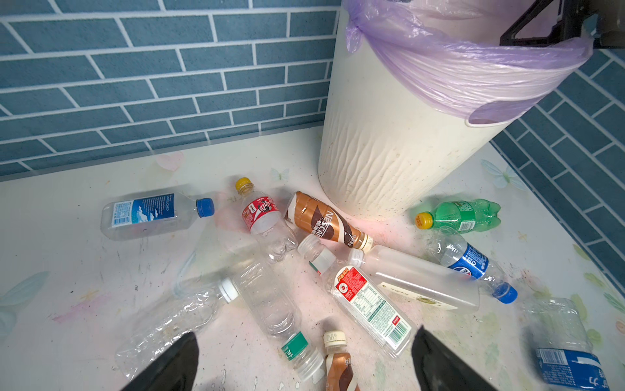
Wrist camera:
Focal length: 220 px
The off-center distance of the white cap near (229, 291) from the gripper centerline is eleven centimetres left.
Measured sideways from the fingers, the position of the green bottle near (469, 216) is thirty-two centimetres right.
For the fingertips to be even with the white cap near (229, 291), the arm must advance eighteen centimetres.
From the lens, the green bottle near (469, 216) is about forty-one centimetres away.
